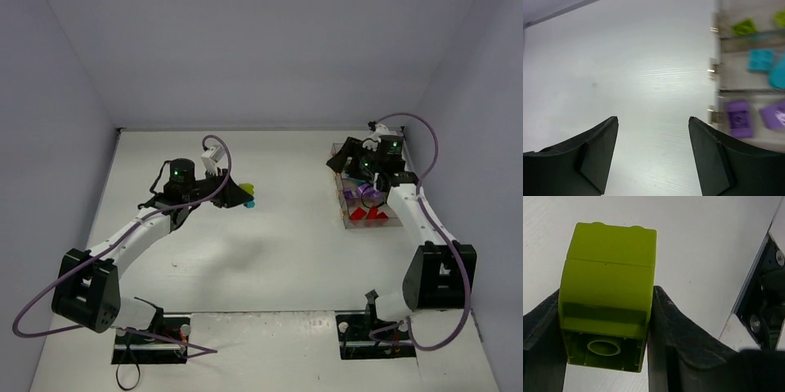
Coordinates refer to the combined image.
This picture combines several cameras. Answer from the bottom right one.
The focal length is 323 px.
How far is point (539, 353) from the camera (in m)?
0.086
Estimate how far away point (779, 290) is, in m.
0.514
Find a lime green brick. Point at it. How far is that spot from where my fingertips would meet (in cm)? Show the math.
Where the fingertips would meet: pixel (604, 294), depth ≈ 14.9 cm
Lime green brick: pixel (607, 289), depth ≈ 10.6 cm
Ahead = object depth − fingertip depth = 10.6 − 14.9 = -4.3 cm
Right of the fingertips ≈ 0.3 cm
Down from the fingertips ≈ -0.6 cm
Straight-line distance = √(ahead² + right² + down²) = √((-4.3)² + 0.3² + (-0.6)²) = 4.4 cm
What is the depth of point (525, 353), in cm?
7.4
